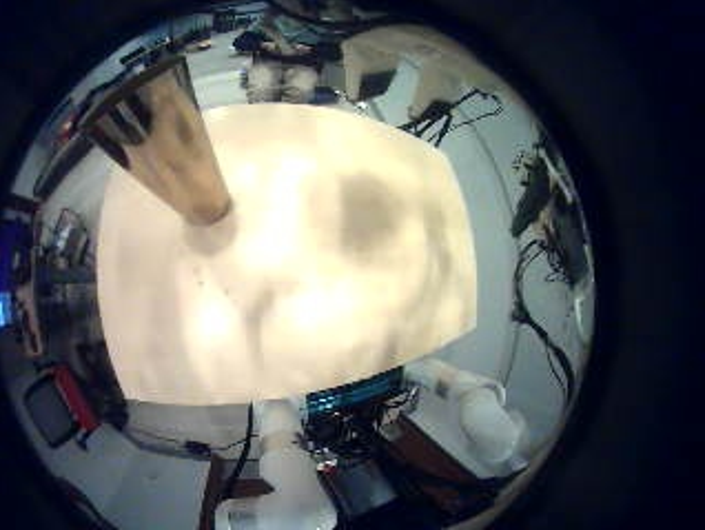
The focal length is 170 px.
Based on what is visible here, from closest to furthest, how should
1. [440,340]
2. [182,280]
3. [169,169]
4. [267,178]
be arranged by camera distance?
1. [169,169]
2. [182,280]
3. [267,178]
4. [440,340]

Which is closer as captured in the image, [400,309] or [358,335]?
[358,335]

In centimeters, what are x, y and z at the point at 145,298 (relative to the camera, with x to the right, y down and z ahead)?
(-38.0, 4.6, 14.3)

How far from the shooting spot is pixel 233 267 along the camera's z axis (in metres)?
0.248

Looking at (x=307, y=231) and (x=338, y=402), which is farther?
(x=338, y=402)

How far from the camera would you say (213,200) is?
0.191 metres

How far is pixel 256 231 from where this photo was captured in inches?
10.86

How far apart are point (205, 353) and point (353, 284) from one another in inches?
13.45

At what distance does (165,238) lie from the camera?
0.593 ft

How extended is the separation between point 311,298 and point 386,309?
19.0 cm

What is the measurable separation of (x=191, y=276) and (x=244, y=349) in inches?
7.00

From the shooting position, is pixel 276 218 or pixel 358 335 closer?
pixel 276 218

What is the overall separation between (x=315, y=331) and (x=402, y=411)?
6.082ft

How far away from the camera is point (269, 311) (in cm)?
27.2

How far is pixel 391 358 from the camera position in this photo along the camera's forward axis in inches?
15.97

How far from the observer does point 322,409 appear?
1.146 feet

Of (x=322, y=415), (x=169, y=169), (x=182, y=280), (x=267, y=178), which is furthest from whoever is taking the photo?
(x=322, y=415)

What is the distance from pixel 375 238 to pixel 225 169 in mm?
365

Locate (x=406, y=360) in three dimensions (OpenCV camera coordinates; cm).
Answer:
(17.0, 25.6, 43.5)

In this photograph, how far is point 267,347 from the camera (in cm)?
26.1

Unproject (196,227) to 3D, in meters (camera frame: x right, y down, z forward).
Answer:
(-0.279, -0.087, 0.217)

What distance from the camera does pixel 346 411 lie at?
38.6 centimetres

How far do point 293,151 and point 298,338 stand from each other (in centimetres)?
41.4
